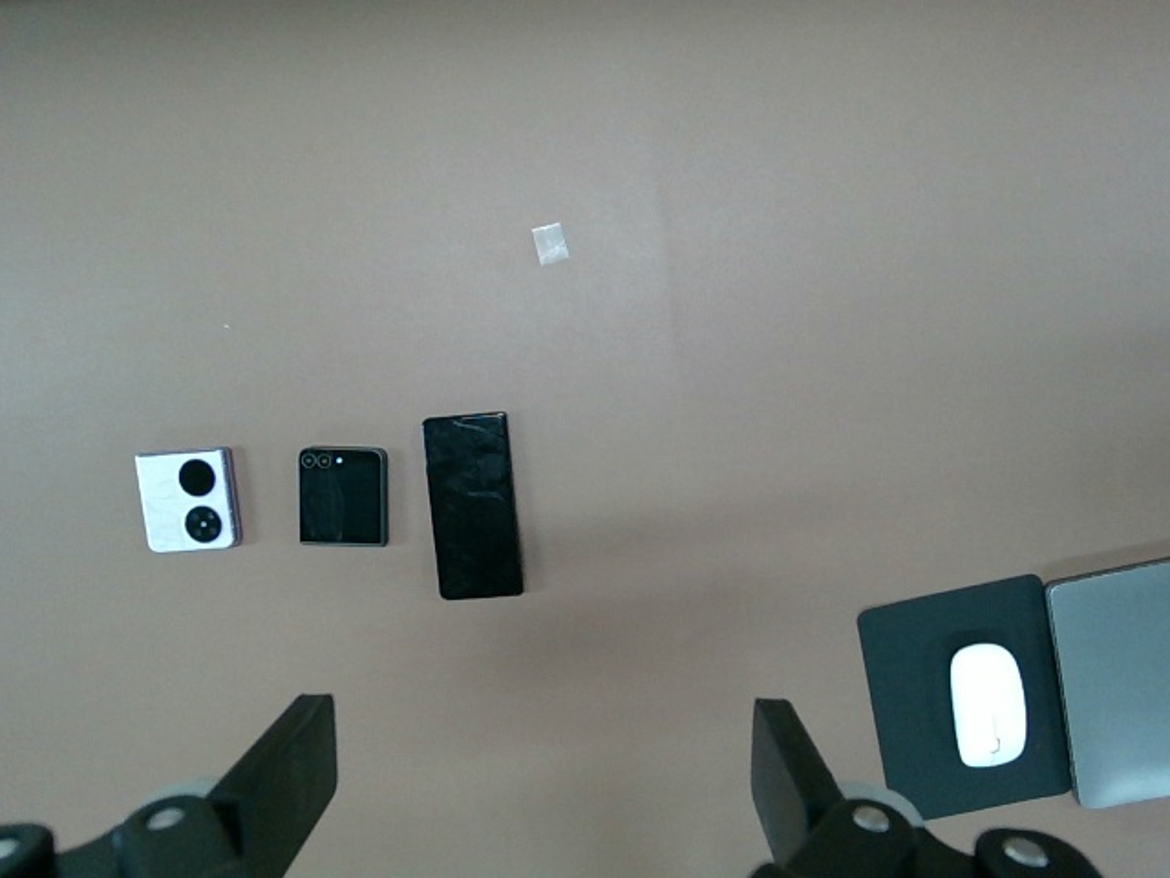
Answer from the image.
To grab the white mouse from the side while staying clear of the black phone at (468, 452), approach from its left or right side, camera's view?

right

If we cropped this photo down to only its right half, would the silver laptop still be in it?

yes

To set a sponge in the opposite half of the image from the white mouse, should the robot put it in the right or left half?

left

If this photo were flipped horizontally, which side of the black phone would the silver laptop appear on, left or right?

left

